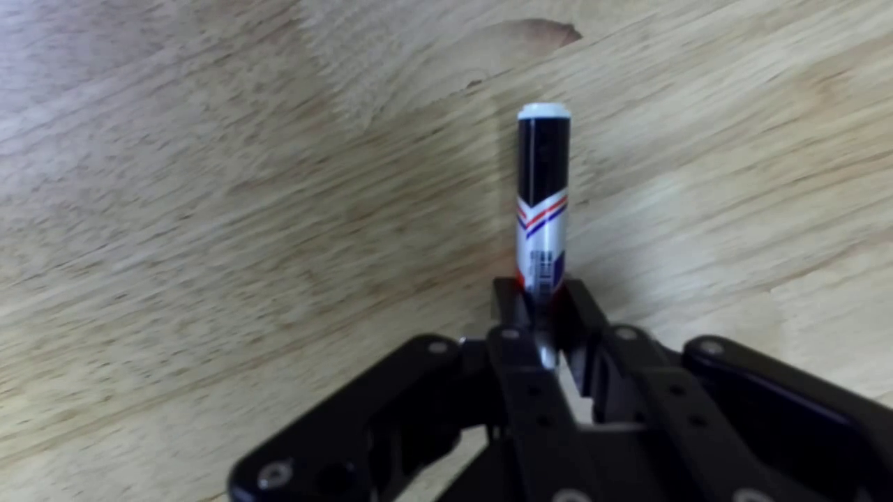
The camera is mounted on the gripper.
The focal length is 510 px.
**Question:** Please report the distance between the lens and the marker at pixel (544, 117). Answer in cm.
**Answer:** About 15.1 cm.

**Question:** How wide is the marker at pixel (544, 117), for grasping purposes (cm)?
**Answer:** Around 1.5 cm, I'd say.

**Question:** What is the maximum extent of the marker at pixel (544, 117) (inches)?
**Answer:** Approximately 2.4 in.

